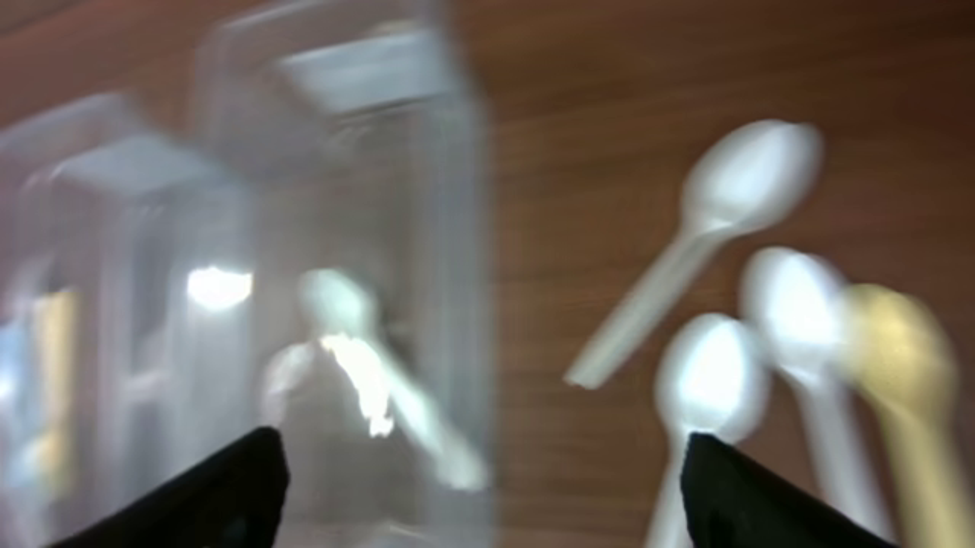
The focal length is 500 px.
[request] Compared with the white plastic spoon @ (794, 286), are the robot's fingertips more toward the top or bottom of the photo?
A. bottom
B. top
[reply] A
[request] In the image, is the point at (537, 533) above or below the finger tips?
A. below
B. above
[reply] A
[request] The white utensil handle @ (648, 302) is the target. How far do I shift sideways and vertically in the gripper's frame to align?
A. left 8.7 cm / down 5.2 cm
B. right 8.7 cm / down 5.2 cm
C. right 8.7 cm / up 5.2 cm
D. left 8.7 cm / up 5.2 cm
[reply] B
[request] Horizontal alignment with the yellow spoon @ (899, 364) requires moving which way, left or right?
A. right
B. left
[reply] A
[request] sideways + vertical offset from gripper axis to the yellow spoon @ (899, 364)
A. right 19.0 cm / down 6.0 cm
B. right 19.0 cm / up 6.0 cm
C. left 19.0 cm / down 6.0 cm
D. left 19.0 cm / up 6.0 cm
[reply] A
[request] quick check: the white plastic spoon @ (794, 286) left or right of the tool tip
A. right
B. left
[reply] A
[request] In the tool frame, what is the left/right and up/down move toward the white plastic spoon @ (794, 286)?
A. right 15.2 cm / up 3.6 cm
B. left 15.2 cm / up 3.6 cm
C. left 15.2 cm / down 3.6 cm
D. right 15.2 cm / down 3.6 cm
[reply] D
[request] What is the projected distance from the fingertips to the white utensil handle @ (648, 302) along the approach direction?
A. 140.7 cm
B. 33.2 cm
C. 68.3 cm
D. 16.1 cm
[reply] D
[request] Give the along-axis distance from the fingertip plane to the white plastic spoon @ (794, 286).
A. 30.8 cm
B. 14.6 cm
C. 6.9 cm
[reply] B
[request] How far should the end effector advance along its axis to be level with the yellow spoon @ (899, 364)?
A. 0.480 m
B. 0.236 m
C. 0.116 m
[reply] C
